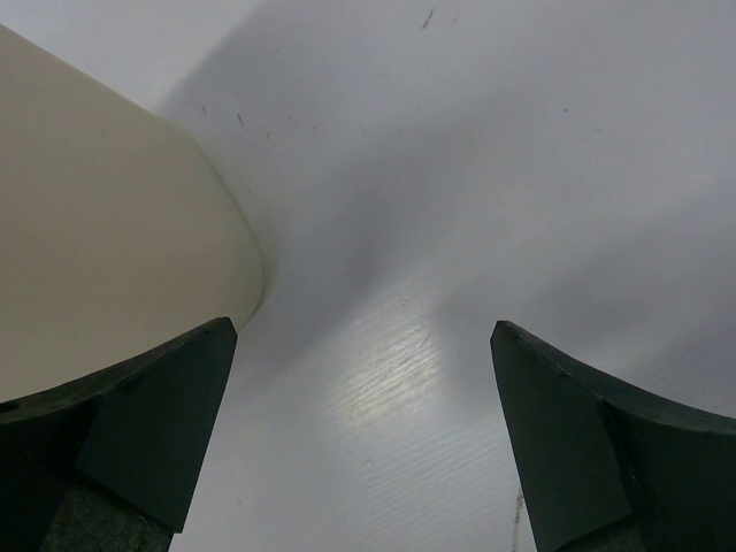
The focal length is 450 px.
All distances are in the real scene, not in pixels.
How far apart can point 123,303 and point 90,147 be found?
2.77 inches

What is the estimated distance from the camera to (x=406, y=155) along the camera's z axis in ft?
0.908

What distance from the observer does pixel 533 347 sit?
11.4cm

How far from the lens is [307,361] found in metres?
0.285

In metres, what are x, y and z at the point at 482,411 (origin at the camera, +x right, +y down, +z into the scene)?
(0.057, 0.075, 0.245)

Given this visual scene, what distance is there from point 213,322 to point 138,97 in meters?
0.308

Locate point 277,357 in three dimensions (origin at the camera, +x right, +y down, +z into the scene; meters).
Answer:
(-0.065, 0.055, 0.293)

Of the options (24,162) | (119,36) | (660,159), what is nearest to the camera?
(24,162)

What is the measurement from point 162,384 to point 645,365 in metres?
0.217

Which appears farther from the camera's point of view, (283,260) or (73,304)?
(283,260)

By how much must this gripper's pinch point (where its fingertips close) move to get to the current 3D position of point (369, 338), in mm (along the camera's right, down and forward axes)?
(1, 21, 123)

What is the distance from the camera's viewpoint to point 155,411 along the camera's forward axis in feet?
0.332

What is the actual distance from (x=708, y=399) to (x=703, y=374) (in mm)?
12

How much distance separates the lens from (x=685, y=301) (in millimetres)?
217

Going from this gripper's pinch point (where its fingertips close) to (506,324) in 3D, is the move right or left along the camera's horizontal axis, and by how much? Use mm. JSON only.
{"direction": "right", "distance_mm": 45}

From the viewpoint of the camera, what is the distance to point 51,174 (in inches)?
6.63

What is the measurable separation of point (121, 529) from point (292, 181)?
243 mm

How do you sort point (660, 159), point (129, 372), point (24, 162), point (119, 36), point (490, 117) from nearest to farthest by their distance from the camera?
point (129, 372) < point (24, 162) < point (660, 159) < point (490, 117) < point (119, 36)

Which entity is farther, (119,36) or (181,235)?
(119,36)

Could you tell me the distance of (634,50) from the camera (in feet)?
0.778

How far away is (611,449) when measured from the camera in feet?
0.235

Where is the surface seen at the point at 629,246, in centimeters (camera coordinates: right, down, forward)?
(12.8, -1.3, 22.8)

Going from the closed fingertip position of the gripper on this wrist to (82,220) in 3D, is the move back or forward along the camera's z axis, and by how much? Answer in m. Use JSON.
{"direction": "forward", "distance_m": 0.025}

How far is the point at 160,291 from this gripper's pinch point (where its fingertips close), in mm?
116

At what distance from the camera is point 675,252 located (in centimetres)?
22.1

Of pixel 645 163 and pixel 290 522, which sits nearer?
pixel 645 163

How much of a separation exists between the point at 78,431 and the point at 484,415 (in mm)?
207
